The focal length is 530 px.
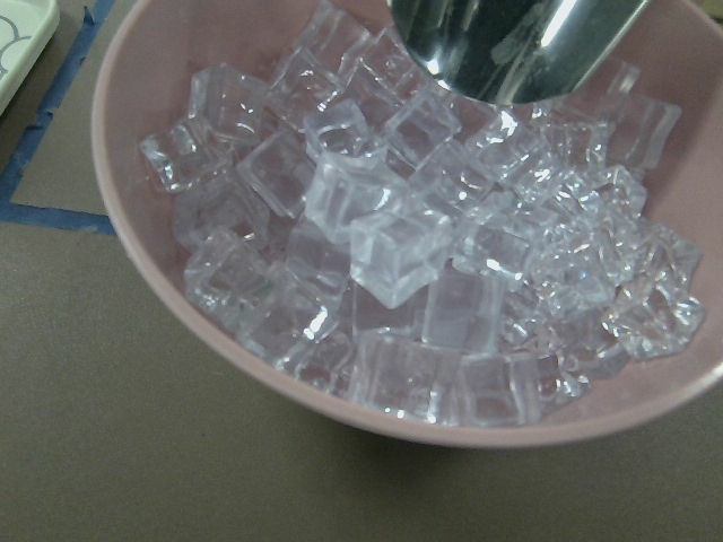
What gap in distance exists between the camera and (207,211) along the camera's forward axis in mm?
171

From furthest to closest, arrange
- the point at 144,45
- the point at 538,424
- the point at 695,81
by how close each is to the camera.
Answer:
1. the point at 695,81
2. the point at 144,45
3. the point at 538,424

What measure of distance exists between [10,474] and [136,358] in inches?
2.22

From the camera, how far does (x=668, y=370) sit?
13.8 cm

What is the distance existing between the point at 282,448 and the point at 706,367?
139 millimetres

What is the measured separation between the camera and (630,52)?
204 millimetres

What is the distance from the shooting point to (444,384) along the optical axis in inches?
5.93

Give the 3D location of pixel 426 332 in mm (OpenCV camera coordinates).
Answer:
(20, 18, 161)

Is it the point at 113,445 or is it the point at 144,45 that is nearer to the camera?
the point at 144,45

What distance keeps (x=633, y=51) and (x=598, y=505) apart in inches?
6.84

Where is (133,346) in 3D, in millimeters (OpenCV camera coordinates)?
(-91, 29, 209)

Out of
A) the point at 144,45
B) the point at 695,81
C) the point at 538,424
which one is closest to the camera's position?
the point at 538,424

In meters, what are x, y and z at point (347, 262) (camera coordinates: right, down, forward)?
(-0.005, -0.004, 0.171)

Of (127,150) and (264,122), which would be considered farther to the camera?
(264,122)

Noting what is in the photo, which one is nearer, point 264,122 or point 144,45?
point 144,45

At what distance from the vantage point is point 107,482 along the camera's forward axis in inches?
7.32

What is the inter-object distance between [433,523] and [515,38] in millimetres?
165

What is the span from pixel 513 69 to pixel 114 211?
4.94 inches

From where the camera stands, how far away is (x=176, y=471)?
189mm

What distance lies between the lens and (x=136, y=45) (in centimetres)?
16.2

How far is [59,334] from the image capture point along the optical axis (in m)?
0.209

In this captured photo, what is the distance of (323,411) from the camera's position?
0.358ft

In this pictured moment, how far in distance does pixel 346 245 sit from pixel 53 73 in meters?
0.209
